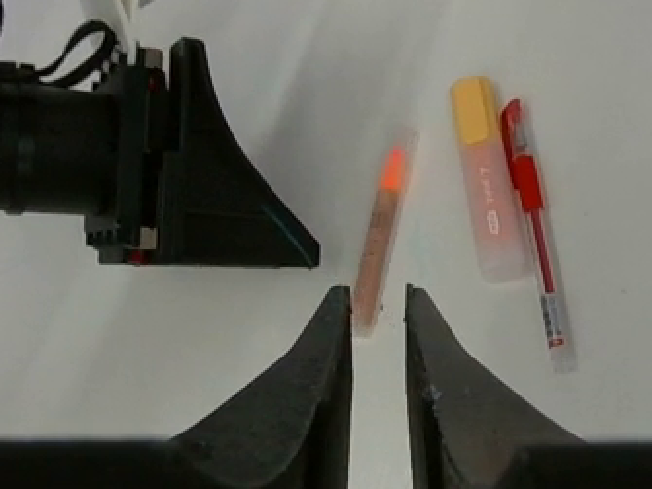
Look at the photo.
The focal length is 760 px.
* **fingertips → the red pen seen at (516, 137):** 263 millimetres.
